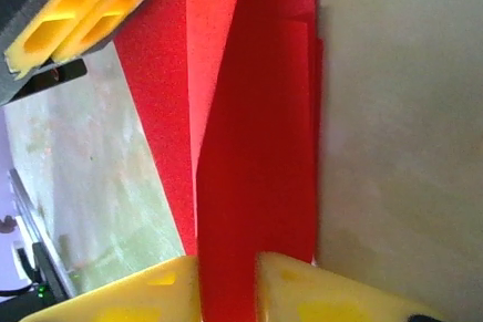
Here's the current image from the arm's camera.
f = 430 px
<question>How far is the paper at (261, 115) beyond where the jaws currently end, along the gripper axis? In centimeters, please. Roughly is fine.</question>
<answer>1</answer>
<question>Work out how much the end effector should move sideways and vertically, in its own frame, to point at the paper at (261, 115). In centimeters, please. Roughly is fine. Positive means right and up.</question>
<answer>1, 3</answer>
